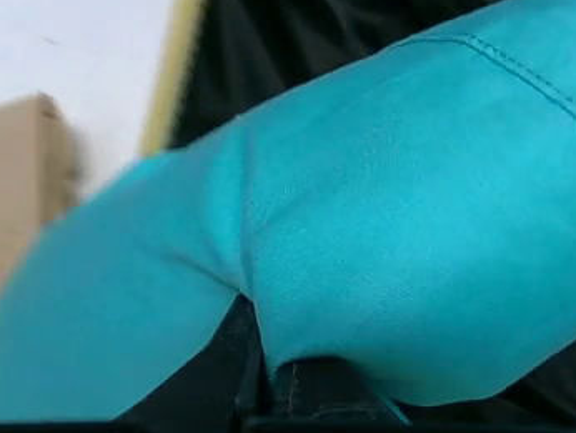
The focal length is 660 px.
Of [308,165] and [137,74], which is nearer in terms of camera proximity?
[308,165]

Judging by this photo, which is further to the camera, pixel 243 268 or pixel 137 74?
pixel 137 74

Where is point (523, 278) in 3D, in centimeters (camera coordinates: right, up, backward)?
(4.2, -1.1, -11.5)

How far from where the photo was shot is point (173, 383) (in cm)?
9.3

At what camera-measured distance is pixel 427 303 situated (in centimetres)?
11.0

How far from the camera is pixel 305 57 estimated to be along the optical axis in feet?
1.42

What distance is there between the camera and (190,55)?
359mm

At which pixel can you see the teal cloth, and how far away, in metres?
(453, 217), 0.112 metres

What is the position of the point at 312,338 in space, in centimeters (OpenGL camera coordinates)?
(0.4, -2.0, -10.7)

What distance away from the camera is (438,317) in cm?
11.0

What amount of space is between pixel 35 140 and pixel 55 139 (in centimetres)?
1.2

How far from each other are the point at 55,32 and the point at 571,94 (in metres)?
0.43

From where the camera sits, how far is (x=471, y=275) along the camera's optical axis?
111 mm

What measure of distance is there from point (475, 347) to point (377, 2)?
36.6 centimetres

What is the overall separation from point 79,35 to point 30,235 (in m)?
0.16

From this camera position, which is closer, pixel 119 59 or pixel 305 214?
pixel 305 214

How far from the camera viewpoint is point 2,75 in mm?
475

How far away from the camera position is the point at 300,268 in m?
0.11
